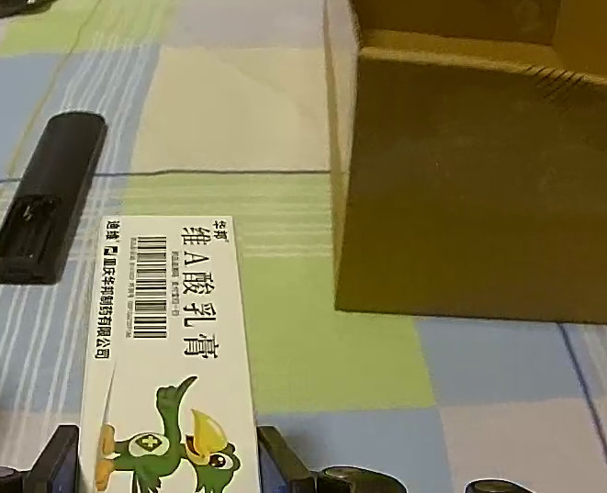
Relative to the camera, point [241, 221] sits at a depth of 14.4 in.
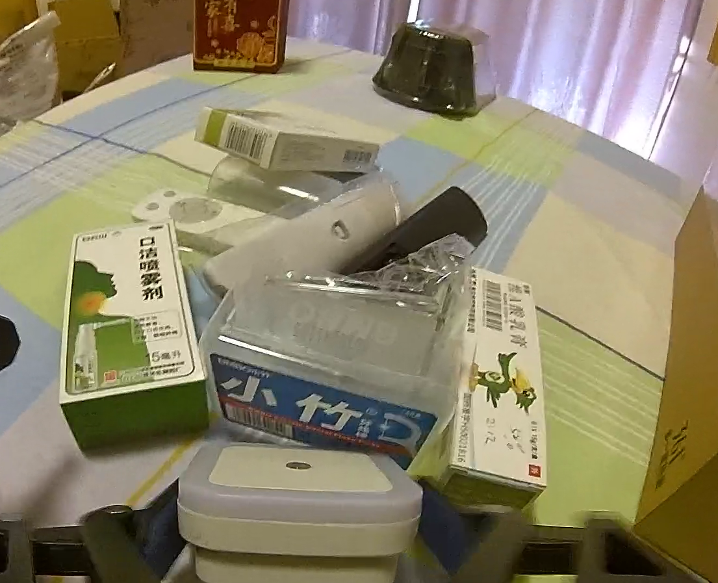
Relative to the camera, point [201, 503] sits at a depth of 3.6 in.
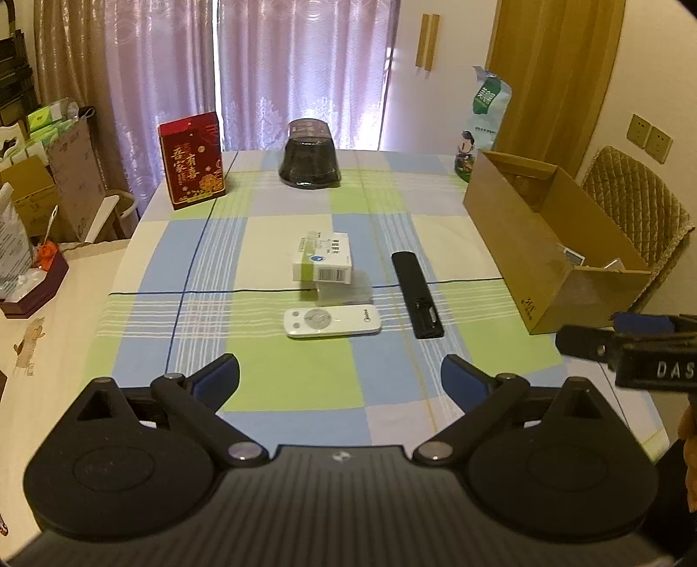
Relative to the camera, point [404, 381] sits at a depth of 13.5 in.
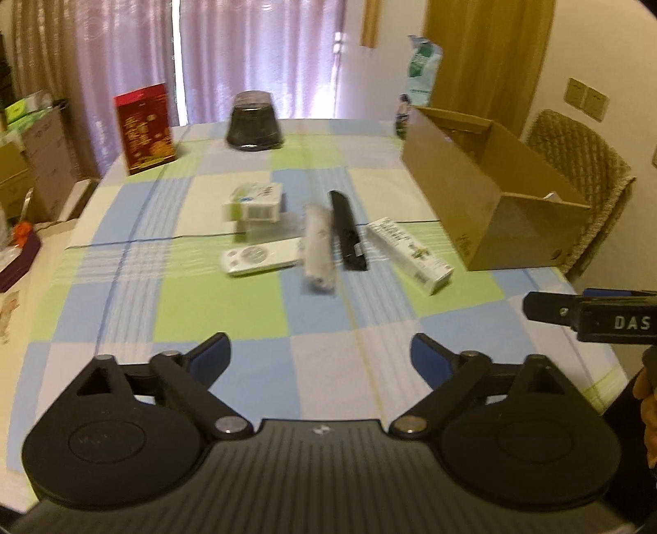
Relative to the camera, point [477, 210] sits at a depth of 14.2 in.
